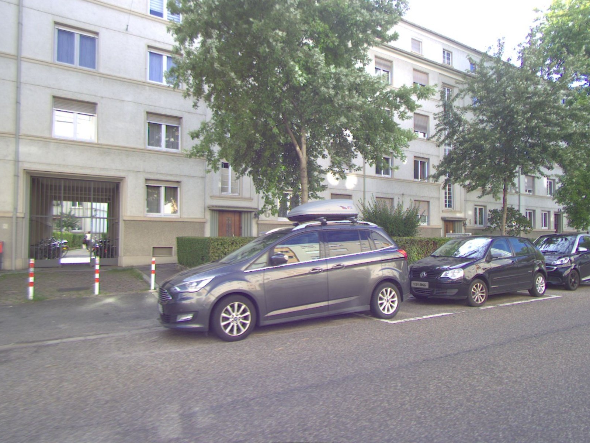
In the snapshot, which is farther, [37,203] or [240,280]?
[37,203]

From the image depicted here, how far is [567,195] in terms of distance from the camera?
2240cm

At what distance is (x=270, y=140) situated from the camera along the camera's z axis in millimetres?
11789

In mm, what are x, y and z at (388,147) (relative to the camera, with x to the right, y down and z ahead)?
(2862, -2190, 11108)

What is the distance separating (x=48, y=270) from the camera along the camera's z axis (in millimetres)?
13699

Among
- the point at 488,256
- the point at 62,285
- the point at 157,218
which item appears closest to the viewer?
the point at 488,256

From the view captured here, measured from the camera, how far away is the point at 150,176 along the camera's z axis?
16.9 m

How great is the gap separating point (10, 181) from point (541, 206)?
39607 millimetres

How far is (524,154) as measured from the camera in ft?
47.2

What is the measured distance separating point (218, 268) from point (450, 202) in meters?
26.6

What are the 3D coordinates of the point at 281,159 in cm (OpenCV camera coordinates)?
(-51, -218, 1342)

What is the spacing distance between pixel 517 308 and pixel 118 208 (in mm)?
15669

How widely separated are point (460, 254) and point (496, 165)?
803cm

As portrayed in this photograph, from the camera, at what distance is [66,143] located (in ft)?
50.1

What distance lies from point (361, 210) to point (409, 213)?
8.06 feet

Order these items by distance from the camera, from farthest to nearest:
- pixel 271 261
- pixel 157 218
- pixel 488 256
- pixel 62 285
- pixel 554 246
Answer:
pixel 157 218
pixel 554 246
pixel 62 285
pixel 488 256
pixel 271 261

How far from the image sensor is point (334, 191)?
22.1 meters

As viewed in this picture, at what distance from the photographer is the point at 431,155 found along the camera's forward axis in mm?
26573

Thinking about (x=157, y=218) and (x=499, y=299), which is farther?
(x=157, y=218)

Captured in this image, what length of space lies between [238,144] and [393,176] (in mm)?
14929

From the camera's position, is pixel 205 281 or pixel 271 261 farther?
pixel 271 261

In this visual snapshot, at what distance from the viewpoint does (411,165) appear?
1001 inches

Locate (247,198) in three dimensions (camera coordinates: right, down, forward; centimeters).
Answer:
(-253, -118, 1931)
